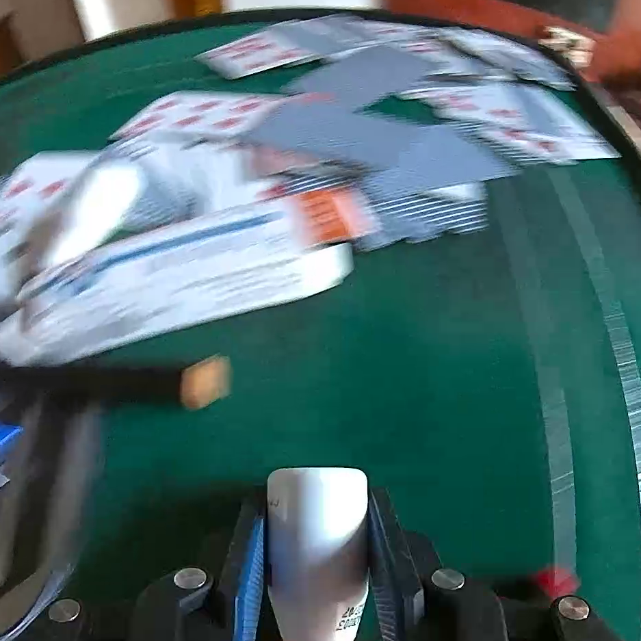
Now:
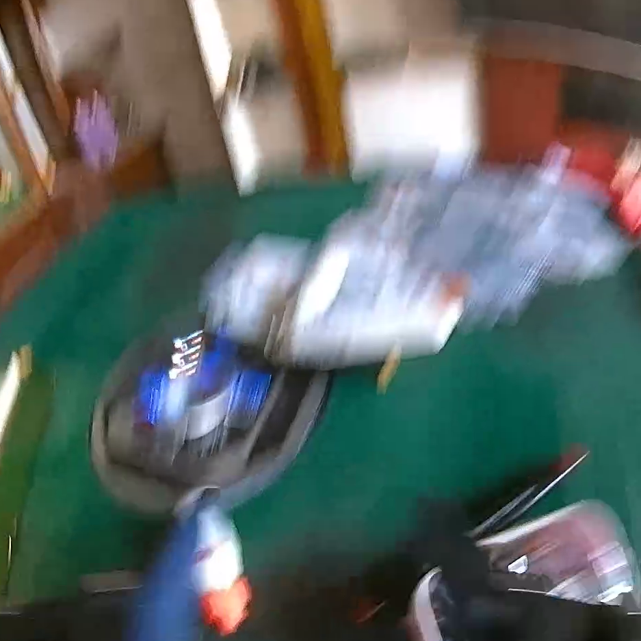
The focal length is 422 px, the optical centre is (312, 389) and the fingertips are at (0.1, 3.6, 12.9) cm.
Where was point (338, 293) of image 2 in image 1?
[117, 244]
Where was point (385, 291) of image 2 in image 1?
[205, 230]
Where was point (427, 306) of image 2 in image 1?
[283, 249]
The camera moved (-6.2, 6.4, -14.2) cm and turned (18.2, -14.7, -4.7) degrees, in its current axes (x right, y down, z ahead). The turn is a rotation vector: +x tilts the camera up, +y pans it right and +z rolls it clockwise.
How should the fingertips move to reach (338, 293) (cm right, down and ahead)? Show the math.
Match in image 1: (117, 244)
Lens distortion: too large to triangulate
Depth by eye ≈ 33.1 cm
Right of the camera ≈ 2.1 cm
Down from the camera ≈ -7.7 cm
Offset = (right, down, depth) - fingertips = (2.1, -7.7, 33.1) - (0.1, 3.6, 12.9) = (2.0, -11.3, 20.2) cm
Between the fingers? no
